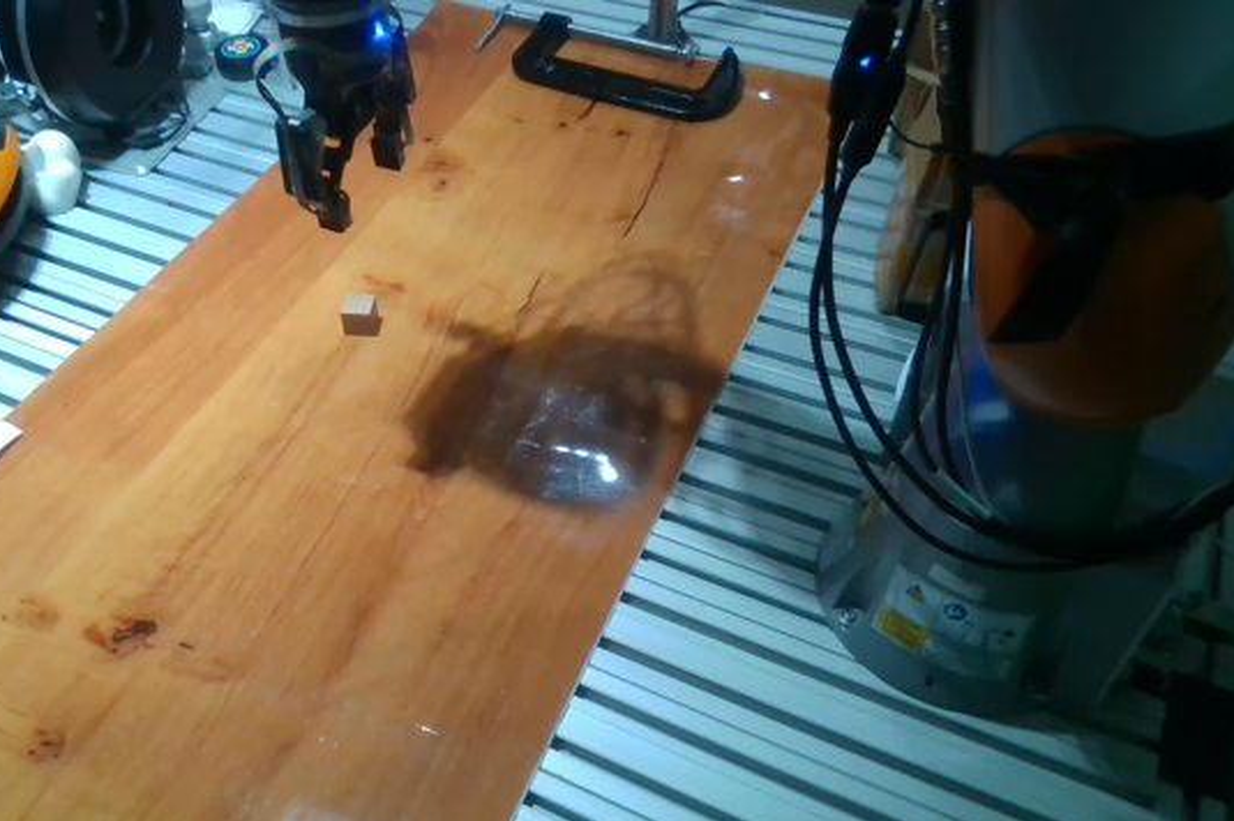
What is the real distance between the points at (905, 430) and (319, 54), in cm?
46.8
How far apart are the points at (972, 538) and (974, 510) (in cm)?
1.8
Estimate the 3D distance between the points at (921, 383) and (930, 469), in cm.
6.3
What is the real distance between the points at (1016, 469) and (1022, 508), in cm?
2.4
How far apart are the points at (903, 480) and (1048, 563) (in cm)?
9.8
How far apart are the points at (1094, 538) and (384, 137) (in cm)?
58.3
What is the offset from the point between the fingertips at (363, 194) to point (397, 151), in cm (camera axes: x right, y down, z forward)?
2.7, -3.7, 0.8
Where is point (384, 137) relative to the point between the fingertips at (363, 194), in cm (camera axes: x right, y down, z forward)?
1.6, -4.7, 0.5
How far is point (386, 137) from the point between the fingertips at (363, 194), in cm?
5.0
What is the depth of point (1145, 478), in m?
0.65
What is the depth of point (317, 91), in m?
0.74
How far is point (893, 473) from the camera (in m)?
0.71
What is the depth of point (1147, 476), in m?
0.65
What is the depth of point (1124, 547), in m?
0.67
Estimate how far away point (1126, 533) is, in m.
0.66
